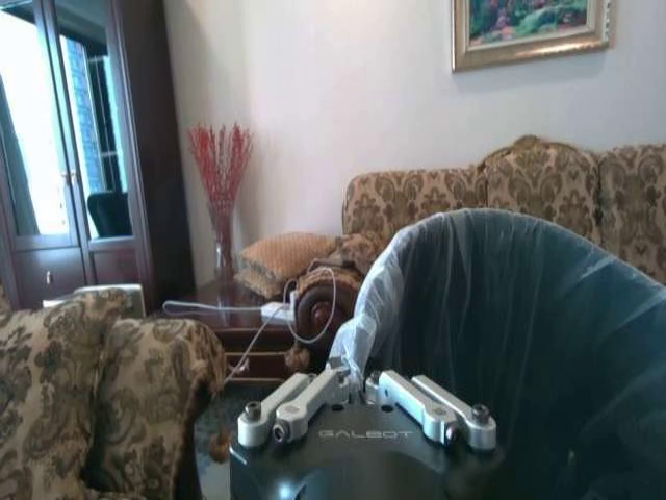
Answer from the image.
Measured from the camera, the closer of point x=337, y=298 and point x=47, y=41 is point x=337, y=298.
The real-world distance between point x=314, y=328 and point x=234, y=117 is approximately 1.43 m.
Point x=234, y=117 has a depth from the camera of 2.25 m.
A string stretched from point x=17, y=288 to point x=47, y=41 would measure 1.21 m.
Measured from the camera, point x=17, y=288 is 2.23 m away.
